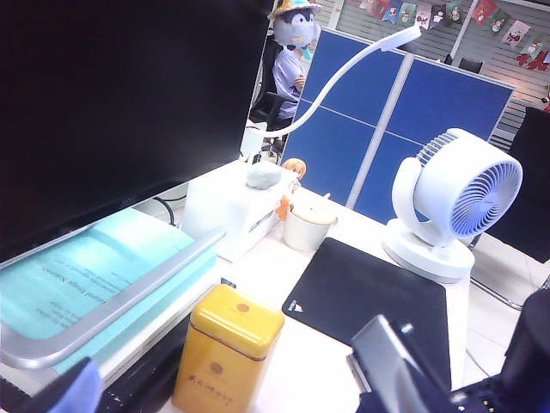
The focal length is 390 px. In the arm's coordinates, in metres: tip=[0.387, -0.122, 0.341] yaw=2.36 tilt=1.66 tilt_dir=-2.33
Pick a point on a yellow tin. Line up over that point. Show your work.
Yellow tin: at (234, 331)
Where the gripper would land: below the image
Offset right in the image ≈ -0.004 m
Offset up in the image ≈ 0.217 m
Image right, in the arm's axes = (cos(yaw), sin(yaw)) = (cos(2.36), sin(2.36)) = (-0.710, 0.704)
Image up, in the arm's axes = (-sin(yaw), cos(yaw)) = (-0.704, -0.710)
Move = offset right × image right + offset up × image up = -0.004 × (-0.710, 0.704) + 0.217 × (-0.704, -0.710) = (-0.150, -0.157) m
New position = tip + move = (0.387, -0.122) + (-0.150, -0.157) = (0.237, -0.279) m
Distance to move = √((-0.150)² + (-0.157)²) = 0.217 m
Already lined up (within 0.02 m)? 0.217 ≥ 0.02, so no
